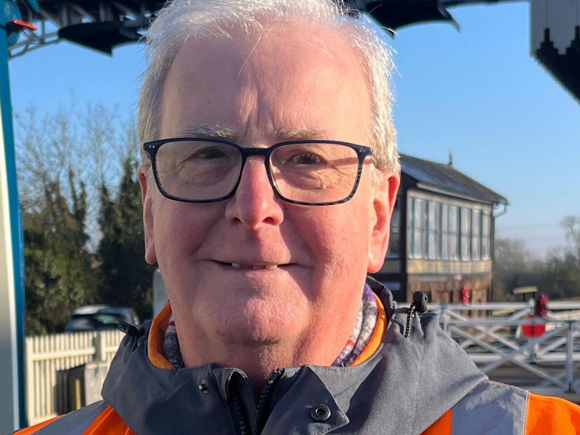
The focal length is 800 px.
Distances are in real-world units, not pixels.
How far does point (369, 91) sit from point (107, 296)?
28.3 m

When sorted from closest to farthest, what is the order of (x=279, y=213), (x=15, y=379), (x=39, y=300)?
(x=279, y=213) < (x=15, y=379) < (x=39, y=300)

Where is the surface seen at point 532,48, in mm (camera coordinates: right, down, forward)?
(1748, -1219, 5823)

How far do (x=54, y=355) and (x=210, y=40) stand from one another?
11592 mm

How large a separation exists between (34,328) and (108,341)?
12.7 metres

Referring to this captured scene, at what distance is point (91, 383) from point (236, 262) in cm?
1146

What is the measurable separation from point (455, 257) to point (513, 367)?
48.1ft

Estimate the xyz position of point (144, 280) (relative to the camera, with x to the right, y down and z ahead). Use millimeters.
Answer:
(-5280, 2305, 29157)

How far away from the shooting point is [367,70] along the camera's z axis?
1.56 meters

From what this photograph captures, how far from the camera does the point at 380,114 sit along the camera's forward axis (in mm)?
1570

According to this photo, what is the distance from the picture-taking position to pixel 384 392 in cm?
137

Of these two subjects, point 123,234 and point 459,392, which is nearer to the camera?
point 459,392

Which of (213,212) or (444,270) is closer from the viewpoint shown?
(213,212)

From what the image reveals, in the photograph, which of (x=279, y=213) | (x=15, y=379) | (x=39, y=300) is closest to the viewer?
(x=279, y=213)

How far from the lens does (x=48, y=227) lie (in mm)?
27132

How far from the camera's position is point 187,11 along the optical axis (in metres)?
1.55

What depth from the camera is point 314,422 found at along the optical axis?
1307 mm

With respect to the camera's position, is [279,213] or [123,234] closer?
[279,213]

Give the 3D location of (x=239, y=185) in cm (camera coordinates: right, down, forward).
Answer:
(-9, -6, 138)

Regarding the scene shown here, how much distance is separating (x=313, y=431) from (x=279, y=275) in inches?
10.6

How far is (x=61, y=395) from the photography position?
12050 mm

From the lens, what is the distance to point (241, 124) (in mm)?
1397

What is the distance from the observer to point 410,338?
1.51 meters
